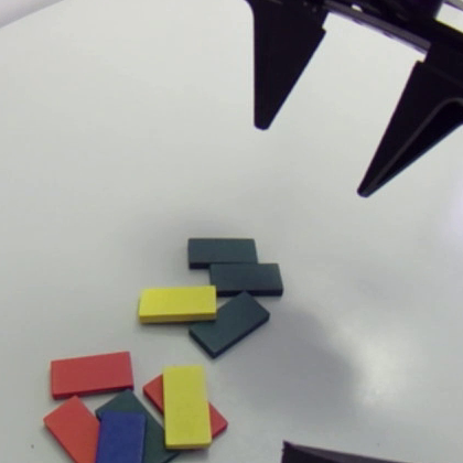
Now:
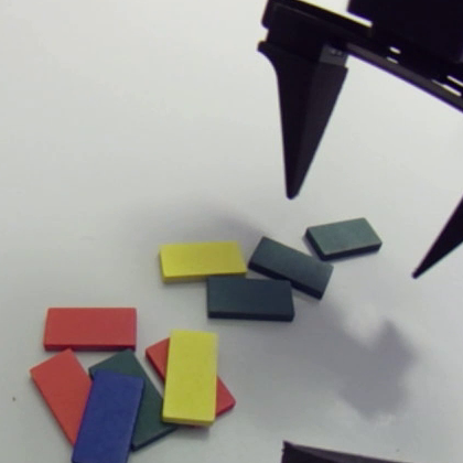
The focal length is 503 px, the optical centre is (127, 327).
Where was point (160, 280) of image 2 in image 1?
[147, 322]
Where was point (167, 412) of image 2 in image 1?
[169, 440]
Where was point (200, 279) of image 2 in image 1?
[180, 320]
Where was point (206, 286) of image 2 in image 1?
[187, 325]
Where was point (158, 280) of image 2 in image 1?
[145, 321]
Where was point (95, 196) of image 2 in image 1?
[77, 251]
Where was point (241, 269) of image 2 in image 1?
[214, 306]
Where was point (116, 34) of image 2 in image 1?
[74, 84]
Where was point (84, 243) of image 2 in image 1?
[74, 296]
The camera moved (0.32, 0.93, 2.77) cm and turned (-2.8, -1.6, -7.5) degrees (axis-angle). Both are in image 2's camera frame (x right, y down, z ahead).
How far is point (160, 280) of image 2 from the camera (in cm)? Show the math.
Same point in image 1: (147, 322)
Lens distortion: small
Without the rotation = (147, 322) rotated by (2.8, 1.6, 7.5) degrees = (163, 301)
Parallax in y = 301 - 280 = 21 px
Pixels from centre = 301 - 327 = -26 px
Depth = (focal length · move down - pixels from centre · move ahead) / parallax = (503 · 0.93 - (-26) · 2.77) / 21 = (467.79 - (-72.02)) / 21 = 539.81 / 21 = 25.7 cm
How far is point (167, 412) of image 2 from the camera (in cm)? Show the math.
Same point in image 1: (169, 440)
Lens distortion: small
Without the rotation = (169, 440) rotated by (2.8, 1.6, 7.5) degrees = (169, 420)
Parallax in y = 420 - 412 = 8 px, too small to triangulate
Estimated depth ≈ 19.8 cm
